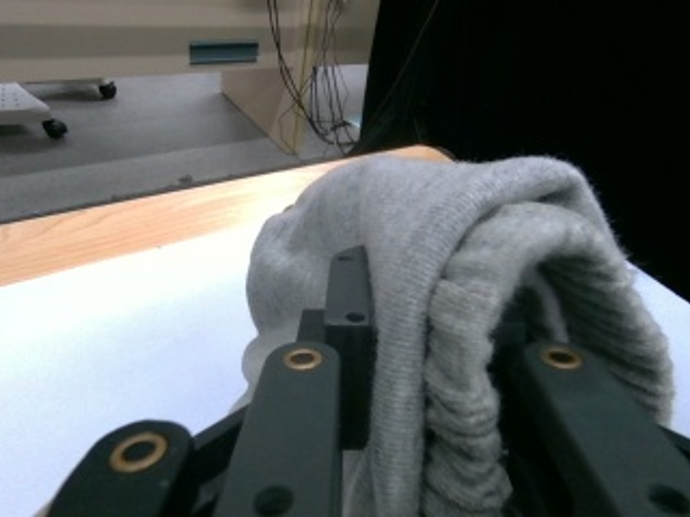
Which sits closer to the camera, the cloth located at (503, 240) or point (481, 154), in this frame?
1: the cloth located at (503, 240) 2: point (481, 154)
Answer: 1
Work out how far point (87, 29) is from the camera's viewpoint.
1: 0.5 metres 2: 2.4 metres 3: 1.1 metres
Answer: 3
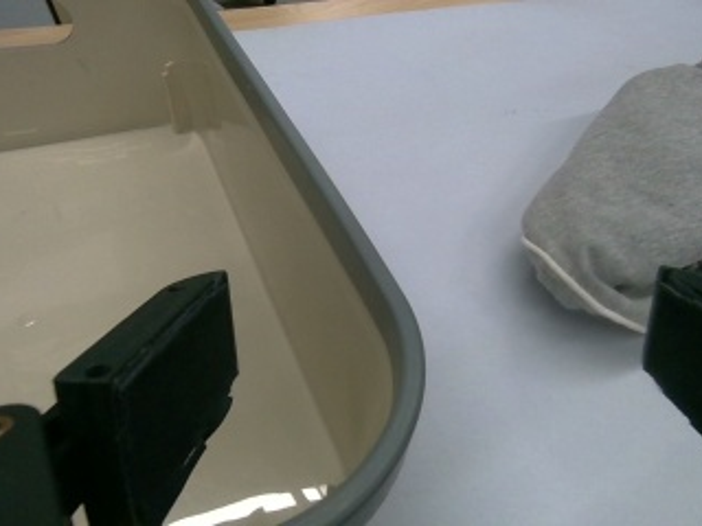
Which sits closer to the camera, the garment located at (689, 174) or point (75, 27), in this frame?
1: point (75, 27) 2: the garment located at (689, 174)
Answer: 2
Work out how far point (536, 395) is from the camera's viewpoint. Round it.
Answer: 0.2 metres
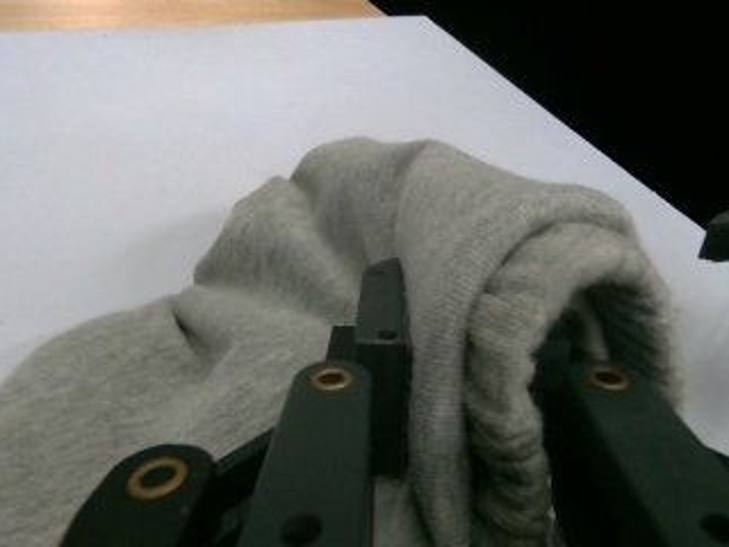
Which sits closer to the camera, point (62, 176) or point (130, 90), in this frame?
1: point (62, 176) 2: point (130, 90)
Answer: 1
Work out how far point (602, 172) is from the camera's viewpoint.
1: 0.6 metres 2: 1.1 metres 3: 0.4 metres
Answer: 3
